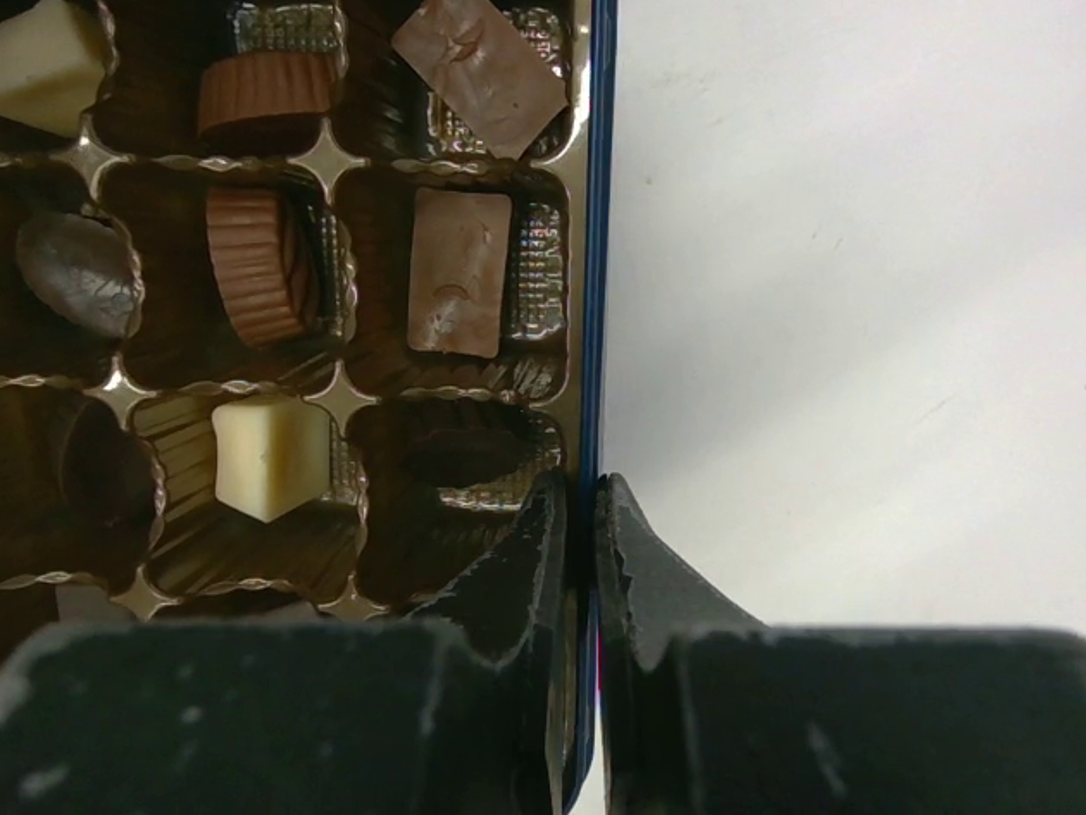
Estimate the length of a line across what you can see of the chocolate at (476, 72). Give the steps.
Physical size ≈ 1.9 cm
Opposite edges: (447, 100), (517, 34)
Size in pixels = sqrt((517 - 447)^2 + (100 - 34)^2) = 96 px
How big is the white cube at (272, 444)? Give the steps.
Physical size ≈ 2.8 cm
Opposite edges: (272, 397), (272, 521)
Size in pixels = 521 - 397 = 124 px
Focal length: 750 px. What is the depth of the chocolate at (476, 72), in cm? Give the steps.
Depth = focal length * physical size / size in pixels = 750 * 1.9 / 96 = 14.8 cm
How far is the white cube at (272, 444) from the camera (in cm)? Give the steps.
Depth = focal length * physical size / size in pixels = 750 * 2.8 / 124 = 16.9 cm
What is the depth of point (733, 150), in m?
0.256
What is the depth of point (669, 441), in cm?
27.2
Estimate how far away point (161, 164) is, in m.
0.152
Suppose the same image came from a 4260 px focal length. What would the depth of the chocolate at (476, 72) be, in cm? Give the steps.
Depth = focal length * physical size / size in pixels = 4260 * 1.9 / 96 = 84.3 cm
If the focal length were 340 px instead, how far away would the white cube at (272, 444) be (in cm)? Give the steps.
Depth = focal length * physical size / size in pixels = 340 * 2.8 / 124 = 7.7 cm
